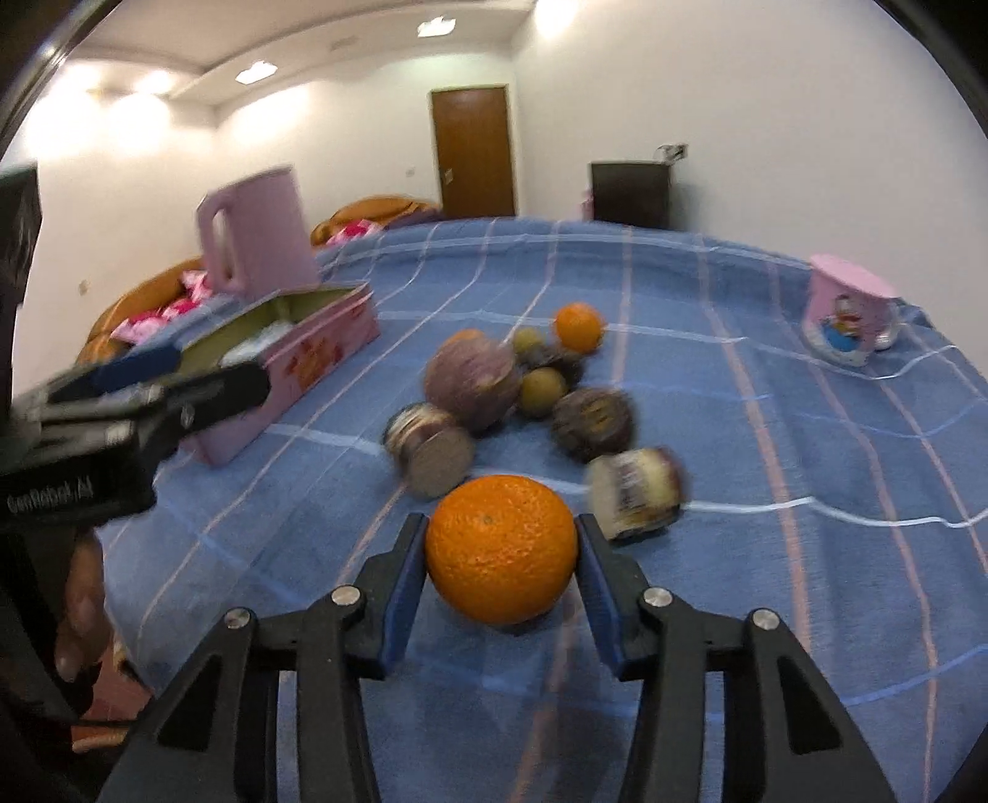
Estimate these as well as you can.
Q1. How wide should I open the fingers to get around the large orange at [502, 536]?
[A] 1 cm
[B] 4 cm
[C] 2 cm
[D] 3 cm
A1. [B] 4 cm

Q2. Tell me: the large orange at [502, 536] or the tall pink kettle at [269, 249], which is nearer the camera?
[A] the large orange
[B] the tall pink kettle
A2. [A] the large orange

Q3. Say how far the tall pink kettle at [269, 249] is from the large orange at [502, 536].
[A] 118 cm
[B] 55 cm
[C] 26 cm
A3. [B] 55 cm

